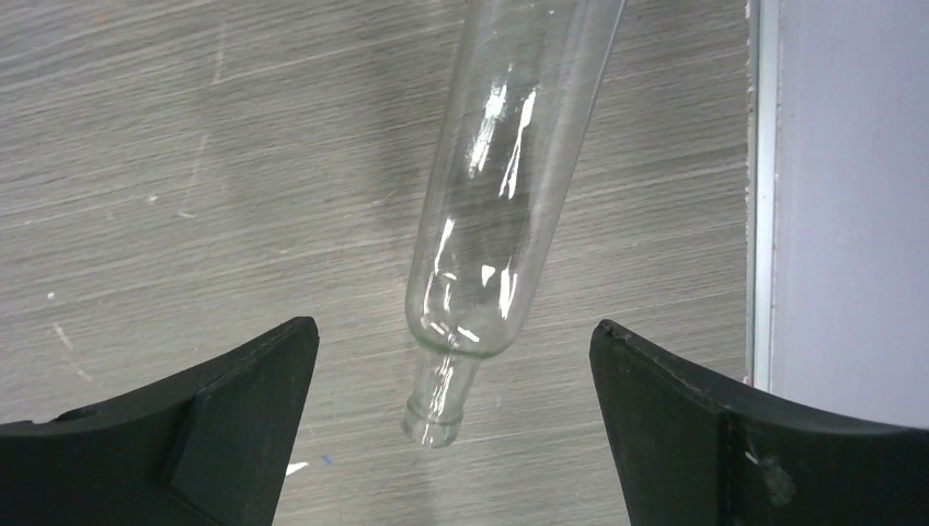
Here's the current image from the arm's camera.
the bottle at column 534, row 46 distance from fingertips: 5.4 inches
